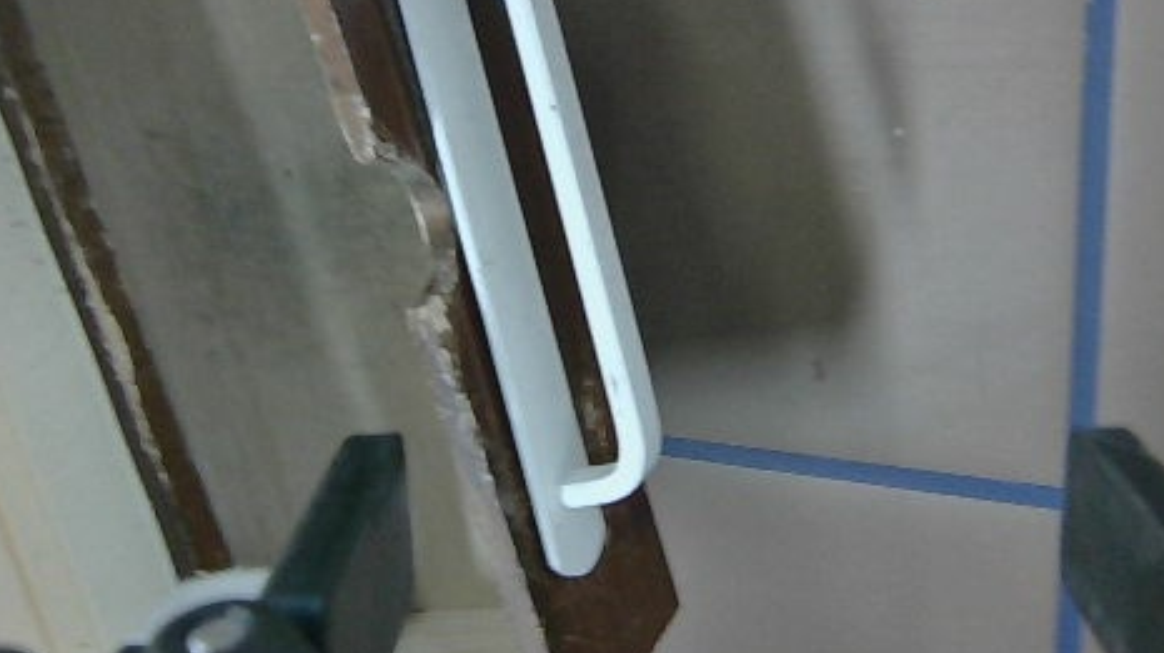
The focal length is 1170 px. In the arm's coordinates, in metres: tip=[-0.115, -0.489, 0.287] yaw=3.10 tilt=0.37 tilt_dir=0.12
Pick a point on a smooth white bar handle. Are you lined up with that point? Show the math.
Smooth white bar handle: pixel (566, 486)
Where the gripper would land: (990, 90)
Gap right in the picture ≈ -0.089 m
Gap up in the picture ≈ -0.085 m
Picture right, in the arm's axes = (cos(yaw), sin(yaw)) = (cos(3.10), sin(3.10)) = (-0.999, 0.042)
Picture up, in the arm's axes = (-sin(yaw), cos(yaw)) = (-0.042, -0.999)
Move = gap right × picture right + gap up × picture up = -0.089 × (-0.999, 0.042) + (-0.085) × (-0.042, -0.999) = (0.092, 0.081) m
Target = tip + move = (-0.115, -0.489) + (0.092, 0.081) = (-0.023, -0.408) m
Distance to move = √(0.092² + 0.081²) = 0.123 m
Lined up (within 0.02 m)? 0.123 ≥ 0.02, so no
